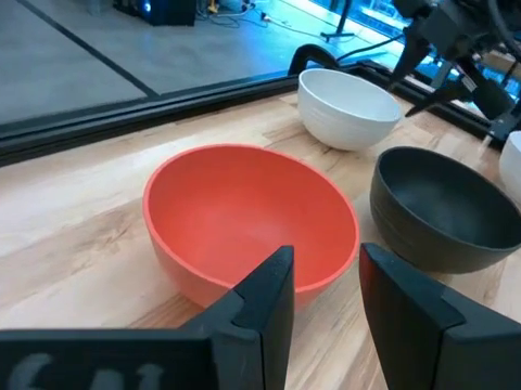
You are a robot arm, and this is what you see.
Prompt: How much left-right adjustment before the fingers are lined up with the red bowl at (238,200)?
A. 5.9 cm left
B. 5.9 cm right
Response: A

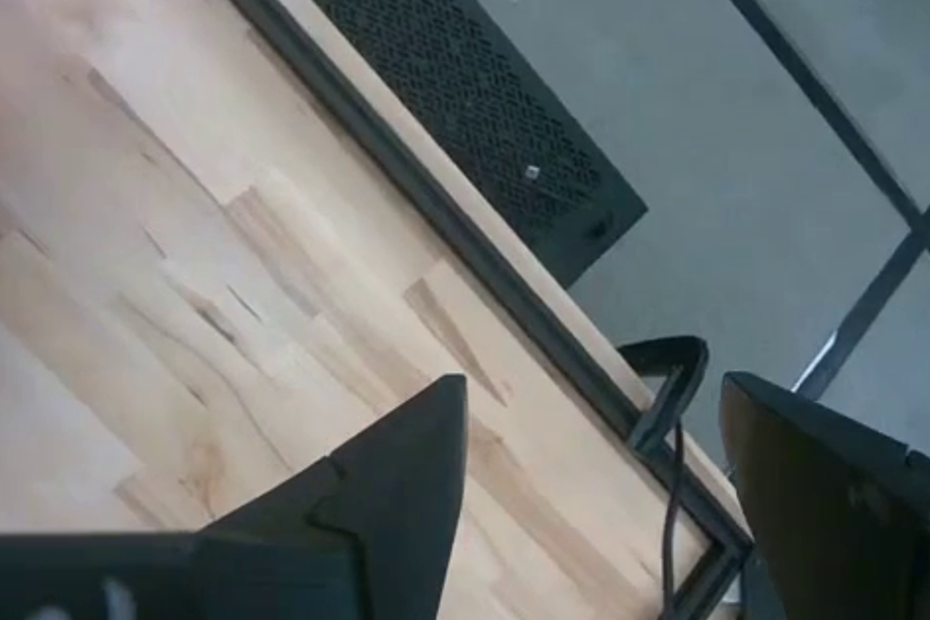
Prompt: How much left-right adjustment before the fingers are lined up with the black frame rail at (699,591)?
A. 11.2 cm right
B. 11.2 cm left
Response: A

